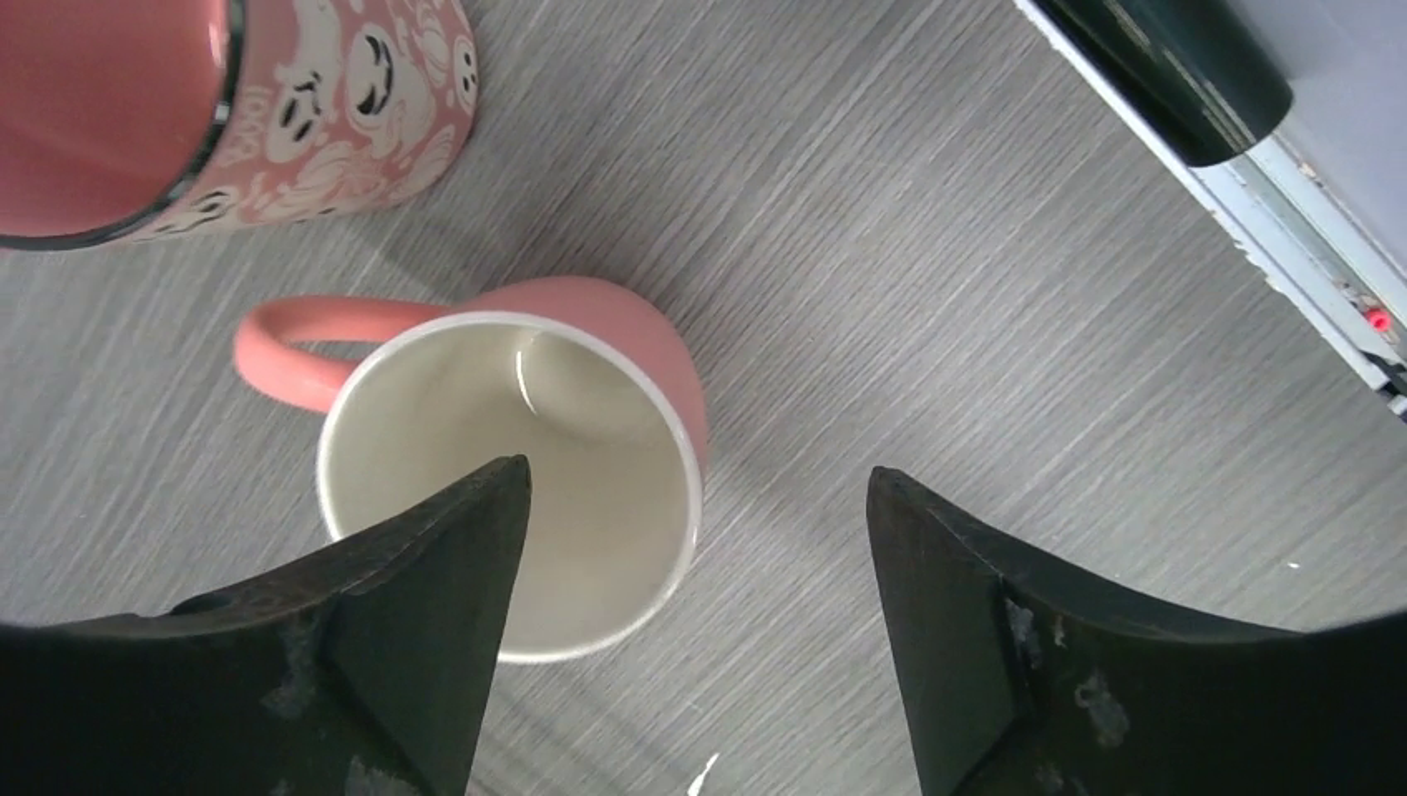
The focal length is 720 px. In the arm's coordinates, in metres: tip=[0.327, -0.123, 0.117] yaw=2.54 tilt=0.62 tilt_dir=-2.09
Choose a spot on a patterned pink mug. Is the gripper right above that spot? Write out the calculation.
Patterned pink mug: at (339, 121)
Where the gripper would land: (692, 481)
Error right in the picture ≈ -0.074 m
Error up in the picture ≈ 0.071 m
Picture right, in the arm's axes = (cos(yaw), sin(yaw)) = (cos(2.54), sin(2.54)) = (-0.824, 0.566)
Picture up, in the arm's axes = (-sin(yaw), cos(yaw)) = (-0.566, -0.824)
Move = error right * picture right + error up * picture up = -0.074 * (-0.824, 0.566) + 0.071 * (-0.566, -0.824) = (0.021, -0.100) m
Target = tip + move = (0.327, -0.123) + (0.021, -0.100) = (0.348, -0.223) m
Length of the move = sqrt(0.021^2 + (-0.100)^2) = 0.102 m
Lined up (within 0.02 m)? 0.102 >= 0.02, so no
